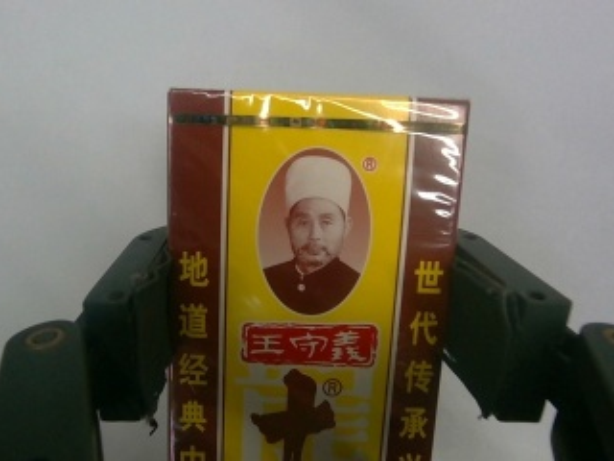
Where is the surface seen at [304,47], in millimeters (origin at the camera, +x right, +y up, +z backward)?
(-1, 64, -146)

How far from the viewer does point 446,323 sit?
3.34 inches

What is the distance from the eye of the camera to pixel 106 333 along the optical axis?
2.49 inches

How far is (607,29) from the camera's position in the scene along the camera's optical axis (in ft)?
0.508

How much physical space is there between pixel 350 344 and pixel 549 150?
0.111 meters

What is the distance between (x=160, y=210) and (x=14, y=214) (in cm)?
5.1

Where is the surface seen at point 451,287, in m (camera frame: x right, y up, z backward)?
(0.028, -0.011, -0.084)

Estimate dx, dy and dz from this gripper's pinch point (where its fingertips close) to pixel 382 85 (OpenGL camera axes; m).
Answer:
(0.028, 0.057, -0.035)

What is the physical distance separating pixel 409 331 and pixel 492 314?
0.016 m

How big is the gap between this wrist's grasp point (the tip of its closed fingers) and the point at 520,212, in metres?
0.082

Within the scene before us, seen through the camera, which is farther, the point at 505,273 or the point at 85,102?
the point at 85,102

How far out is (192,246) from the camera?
0.253 feet

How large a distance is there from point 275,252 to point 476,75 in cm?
11.2

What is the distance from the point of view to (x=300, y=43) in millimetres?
147

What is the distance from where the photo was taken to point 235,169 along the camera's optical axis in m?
0.075

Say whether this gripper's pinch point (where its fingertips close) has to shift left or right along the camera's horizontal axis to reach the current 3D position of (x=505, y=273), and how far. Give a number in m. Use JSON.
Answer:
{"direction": "right", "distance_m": 0.037}

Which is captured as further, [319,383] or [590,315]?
[590,315]

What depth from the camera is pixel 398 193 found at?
7.9cm

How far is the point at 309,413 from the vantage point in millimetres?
84

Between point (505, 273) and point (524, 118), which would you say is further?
point (524, 118)

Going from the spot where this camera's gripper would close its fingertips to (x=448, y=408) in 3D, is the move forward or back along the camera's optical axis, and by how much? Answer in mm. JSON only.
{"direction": "forward", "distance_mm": 27}

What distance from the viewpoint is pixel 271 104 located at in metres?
0.074

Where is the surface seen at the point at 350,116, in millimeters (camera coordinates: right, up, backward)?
(7, 20, -76)

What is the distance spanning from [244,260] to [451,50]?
11.7 cm
